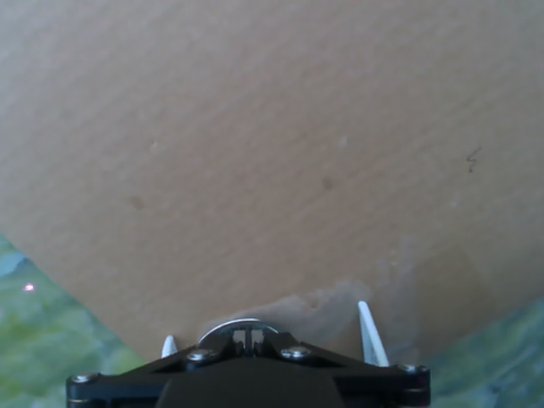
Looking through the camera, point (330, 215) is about twenty-six centimetres away.
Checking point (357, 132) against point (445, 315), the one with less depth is point (357, 132).
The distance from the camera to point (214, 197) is twenty-five centimetres.
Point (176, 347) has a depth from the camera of twenty-nine centimetres.
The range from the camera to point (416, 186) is twenty-six centimetres.
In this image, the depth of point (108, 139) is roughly twenty-three centimetres.
